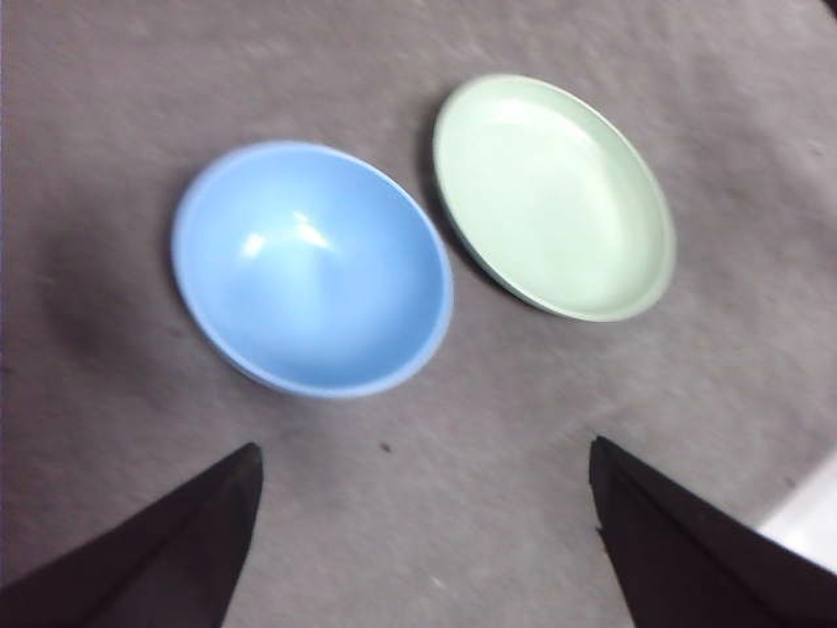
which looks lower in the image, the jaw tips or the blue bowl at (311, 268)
the jaw tips
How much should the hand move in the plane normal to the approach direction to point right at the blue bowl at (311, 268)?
69 millimetres to the left / 25 millimetres down
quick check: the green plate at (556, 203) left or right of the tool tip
right
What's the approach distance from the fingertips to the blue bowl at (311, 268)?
229 millimetres
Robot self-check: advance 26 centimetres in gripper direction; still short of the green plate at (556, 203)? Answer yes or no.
yes
